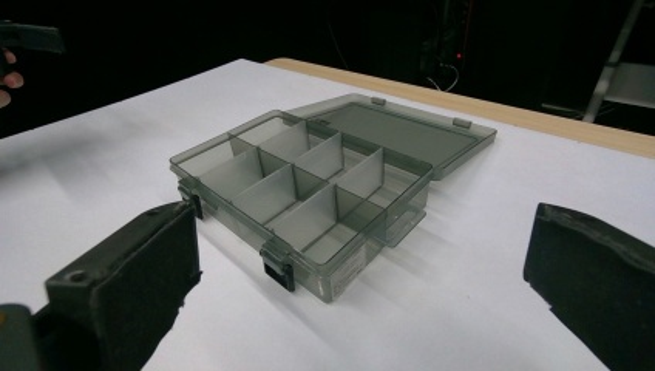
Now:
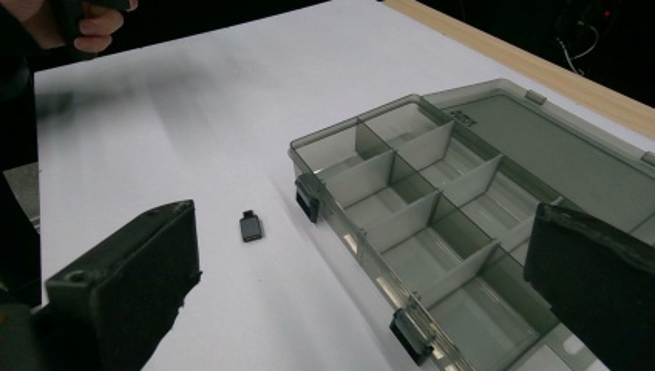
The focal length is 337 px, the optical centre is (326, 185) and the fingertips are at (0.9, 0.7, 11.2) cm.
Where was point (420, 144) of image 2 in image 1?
[281, 140]
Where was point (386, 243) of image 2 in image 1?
[263, 217]
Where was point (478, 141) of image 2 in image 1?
[328, 131]
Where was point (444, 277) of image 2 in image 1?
[289, 215]
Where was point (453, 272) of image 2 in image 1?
[297, 210]
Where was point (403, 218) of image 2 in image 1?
[268, 190]
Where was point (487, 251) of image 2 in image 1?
[328, 192]
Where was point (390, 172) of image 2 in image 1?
[260, 166]
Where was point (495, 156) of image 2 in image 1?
[335, 135]
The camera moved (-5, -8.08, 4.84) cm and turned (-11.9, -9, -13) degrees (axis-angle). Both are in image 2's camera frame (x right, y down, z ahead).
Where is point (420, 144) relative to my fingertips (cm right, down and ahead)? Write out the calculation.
Match in image 1: (281, 140)
Lens distortion: small
Without the rotation = (281, 140) rotated by (11.9, 9, 13) degrees = (353, 63)
Parallax in y = 63 − 144 = -81 px
Pixels from centre = 63 − 185 = -122 px
Depth = (focal length × move down − pixels from centre × move ahead) / parallax = (337 × (-8.08) − (-122) × 4.84) / (-81) = (-2722.96 − (-590.48)) / (-81) = -2132.48 / (-81) = 26.3 cm
Right of the camera = (x − centre x) × depth / focal length = (420 − 326) × 26.3 / 337 = 7.3 cm
Down from the camera = (y − centre y) × depth / focal length = (144 − 185) × 26.3 / 337 = -3.2 cm
Offset = (right, down, depth) − fingertips = (7.3, -3.2, 26.3) − (0.9, 0.7, 11.2) = (6.4, -3.9, 15.1) cm
Would closing now pinch that exact spot? no
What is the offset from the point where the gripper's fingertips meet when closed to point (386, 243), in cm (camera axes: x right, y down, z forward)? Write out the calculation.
Match in image 1: (263, 217)
Lens distortion: small
Without the rotation = (263, 217) rotated by (11.9, 9, 13) degrees = (319, 138)
Parallax in y = 138 − 243 = -105 px
Pixels from centre = 138 − 185 = -47 px
Depth = (focal length × move down − pixels from centre × move ahead) / parallax = (337 × (-8.08) − (-47) × 4.84) / (-105) = (-2722.96 − (-227.48)) / (-105) = -2495.48 / (-105) = 23.8 cm
Right of the camera = (x − centre x) × depth / focal length = (386 − 326) × 23.8 / 337 = 4.2 cm
Down from the camera = (y − centre y) × depth / focal length = (243 − 185) × 23.8 / 337 = 4.1 cm
Offset = (right, down, depth) − fingertips = (4.2, 4.1, 23.8) − (0.9, 0.7, 11.2) = (3.3, 3.4, 12.6) cm
Would closing now pinch that exact spot? no
